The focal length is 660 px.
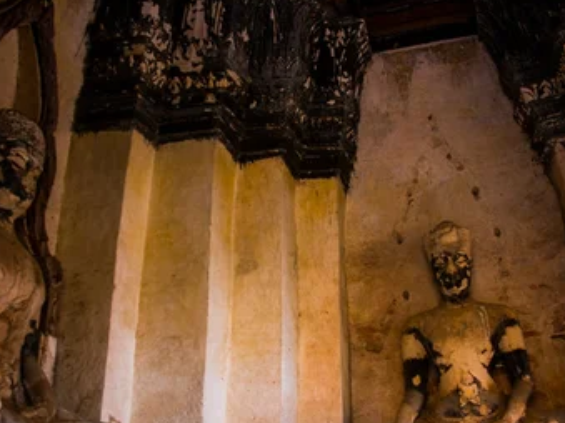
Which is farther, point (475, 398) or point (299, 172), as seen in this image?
point (299, 172)

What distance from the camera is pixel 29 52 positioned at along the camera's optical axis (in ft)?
13.5

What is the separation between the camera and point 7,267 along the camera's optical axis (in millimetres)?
3210

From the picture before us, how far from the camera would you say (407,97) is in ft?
18.7

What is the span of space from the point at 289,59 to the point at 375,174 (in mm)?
1231

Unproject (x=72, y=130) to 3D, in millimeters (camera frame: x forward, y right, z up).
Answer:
(4351, -1338, 516)

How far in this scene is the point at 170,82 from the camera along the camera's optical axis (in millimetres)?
4596

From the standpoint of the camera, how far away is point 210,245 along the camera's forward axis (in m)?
4.07

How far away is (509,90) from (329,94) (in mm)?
1439

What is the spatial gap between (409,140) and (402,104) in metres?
0.37

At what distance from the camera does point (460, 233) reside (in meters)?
4.53

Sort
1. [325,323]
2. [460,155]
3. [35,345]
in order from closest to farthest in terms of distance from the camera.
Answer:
[35,345] < [325,323] < [460,155]

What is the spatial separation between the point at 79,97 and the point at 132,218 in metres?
0.94

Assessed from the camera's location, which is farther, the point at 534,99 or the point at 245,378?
the point at 534,99

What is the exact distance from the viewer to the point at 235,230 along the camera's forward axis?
14.7 ft

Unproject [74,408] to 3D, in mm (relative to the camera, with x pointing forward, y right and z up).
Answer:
(3541, -1095, -1043)

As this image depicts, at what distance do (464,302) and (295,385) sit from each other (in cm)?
130

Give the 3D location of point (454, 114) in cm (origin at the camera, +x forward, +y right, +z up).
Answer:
(550, 145, 82)

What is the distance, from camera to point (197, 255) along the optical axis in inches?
159

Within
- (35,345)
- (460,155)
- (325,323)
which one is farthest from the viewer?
(460,155)

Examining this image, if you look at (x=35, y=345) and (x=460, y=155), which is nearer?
(x=35, y=345)

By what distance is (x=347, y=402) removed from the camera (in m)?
4.35

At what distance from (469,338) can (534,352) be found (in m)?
0.57
